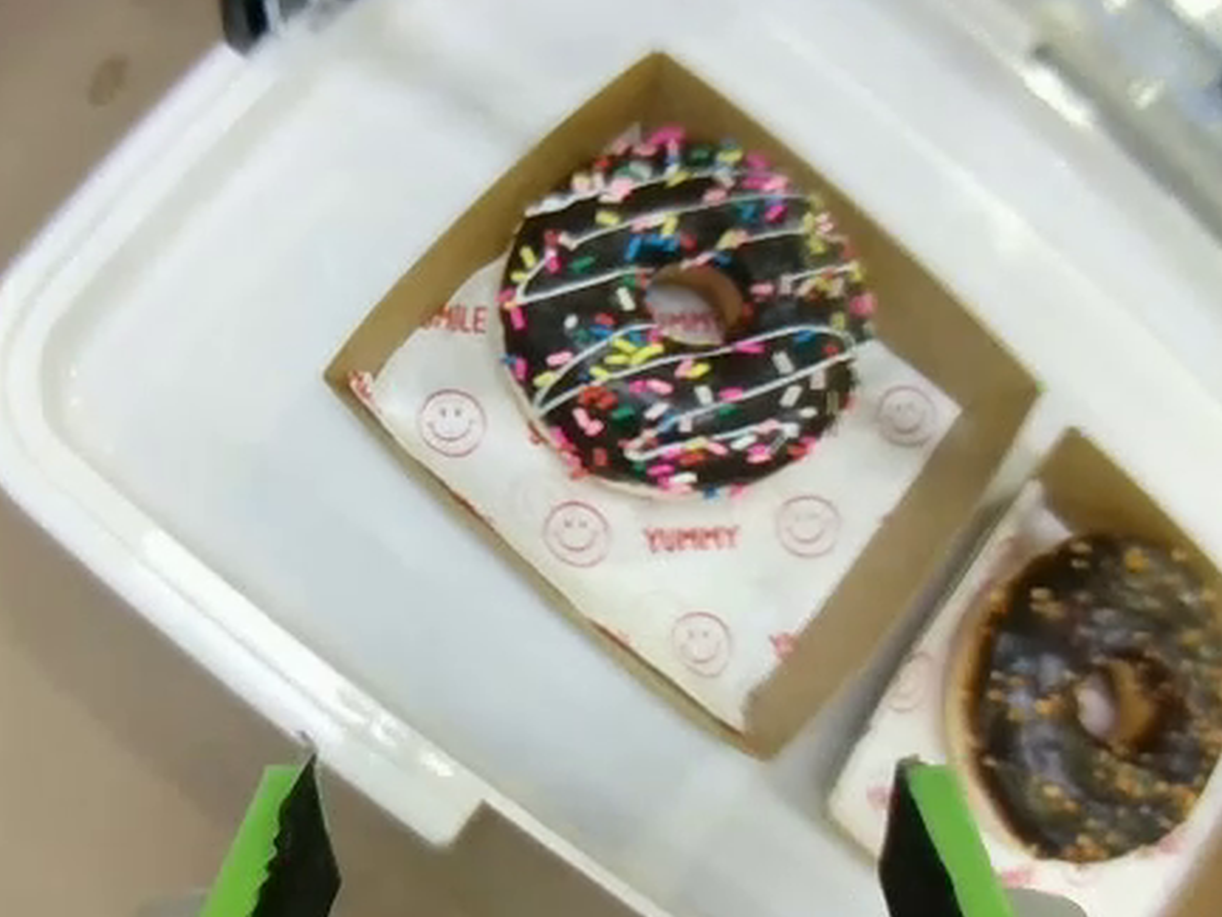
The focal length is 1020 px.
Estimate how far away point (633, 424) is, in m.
0.235
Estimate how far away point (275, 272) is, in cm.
25.6
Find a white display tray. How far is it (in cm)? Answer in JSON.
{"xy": [153, 413], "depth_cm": 24.6}
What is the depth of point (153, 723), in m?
0.248
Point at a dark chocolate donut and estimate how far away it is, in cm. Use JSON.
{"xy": [644, 410], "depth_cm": 23.5}
